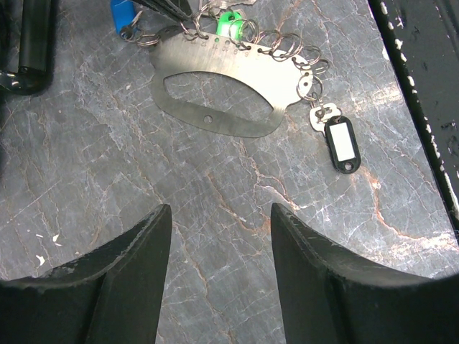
- Coming at the silver key located at (319, 119) from the side opposite the gripper: is that from the right or left in the image?
A: right B: left
- A: right
- Which way, left or right, should the view swing so the shot moves off the green tag located at (230, 16) and onto the silver key located at (319, 119)?
A: left B: right
- B: right
- If you slide a card upward over the picture from the bottom, which of the silver key located at (319, 119) or the green tag located at (230, 16) disappears sooner?
A: the silver key B: the green tag
- A: the silver key
